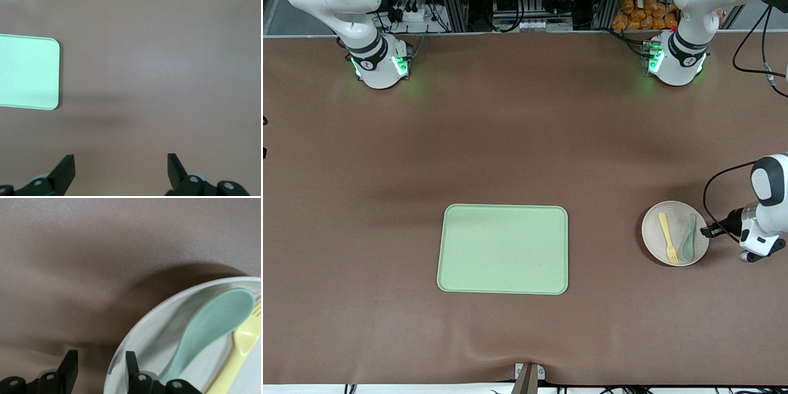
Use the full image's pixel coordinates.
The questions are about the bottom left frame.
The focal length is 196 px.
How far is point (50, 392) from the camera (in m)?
0.097
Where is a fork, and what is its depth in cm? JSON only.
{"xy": [245, 341], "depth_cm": 17.6}
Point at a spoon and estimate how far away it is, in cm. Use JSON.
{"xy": [207, 328], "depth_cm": 16.0}
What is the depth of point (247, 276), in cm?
14.9
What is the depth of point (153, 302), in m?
0.164
